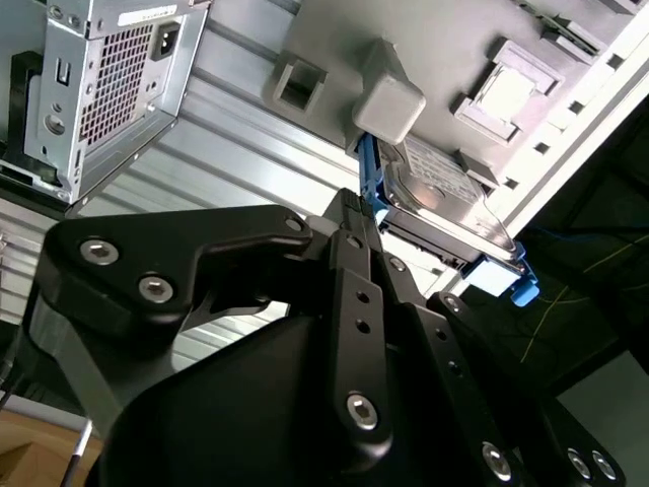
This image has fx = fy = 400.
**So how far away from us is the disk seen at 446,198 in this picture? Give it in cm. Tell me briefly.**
Roughly 25.4 cm.

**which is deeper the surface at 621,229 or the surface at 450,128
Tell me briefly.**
My answer is the surface at 621,229.

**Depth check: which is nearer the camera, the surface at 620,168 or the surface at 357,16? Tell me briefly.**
The surface at 357,16 is the nearer one.

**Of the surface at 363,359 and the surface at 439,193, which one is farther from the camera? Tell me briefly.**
That would be the surface at 439,193.

